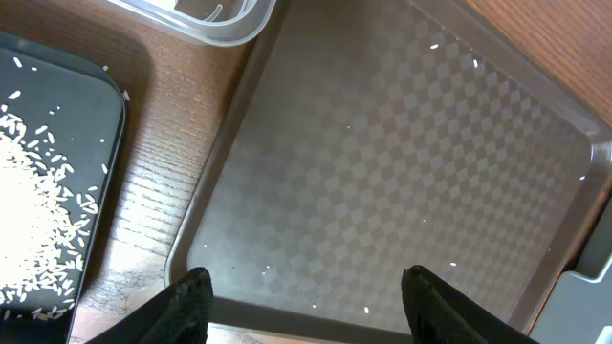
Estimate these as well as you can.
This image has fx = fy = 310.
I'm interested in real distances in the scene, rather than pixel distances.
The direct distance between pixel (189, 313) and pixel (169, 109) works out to 158 millimetres.
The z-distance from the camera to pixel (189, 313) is 78 millimetres.
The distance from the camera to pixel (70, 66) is 176 millimetres.
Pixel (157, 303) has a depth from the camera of 69 millimetres.
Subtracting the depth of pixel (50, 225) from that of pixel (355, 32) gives 39 millimetres.
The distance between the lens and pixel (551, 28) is 293 millimetres.
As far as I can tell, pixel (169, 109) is 202 millimetres from the camera.
